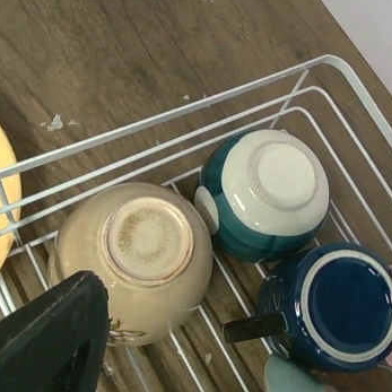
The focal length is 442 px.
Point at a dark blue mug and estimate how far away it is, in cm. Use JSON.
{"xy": [333, 309], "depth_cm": 28.6}
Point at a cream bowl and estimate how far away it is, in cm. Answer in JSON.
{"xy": [132, 259], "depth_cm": 27.3}
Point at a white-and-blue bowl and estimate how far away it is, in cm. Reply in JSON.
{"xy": [266, 191], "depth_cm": 33.2}
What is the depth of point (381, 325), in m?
0.287
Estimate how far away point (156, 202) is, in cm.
29.4
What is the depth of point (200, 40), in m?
0.470
